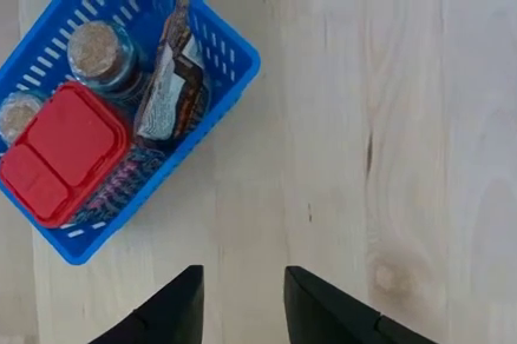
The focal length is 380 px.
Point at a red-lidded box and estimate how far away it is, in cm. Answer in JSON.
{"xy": [63, 153], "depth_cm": 18.3}
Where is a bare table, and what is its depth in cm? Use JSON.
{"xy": [417, 177], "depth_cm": 23.3}
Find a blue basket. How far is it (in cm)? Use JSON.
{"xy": [216, 65], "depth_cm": 23.2}
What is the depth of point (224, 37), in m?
0.197
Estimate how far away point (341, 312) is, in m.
0.076
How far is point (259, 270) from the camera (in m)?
0.254
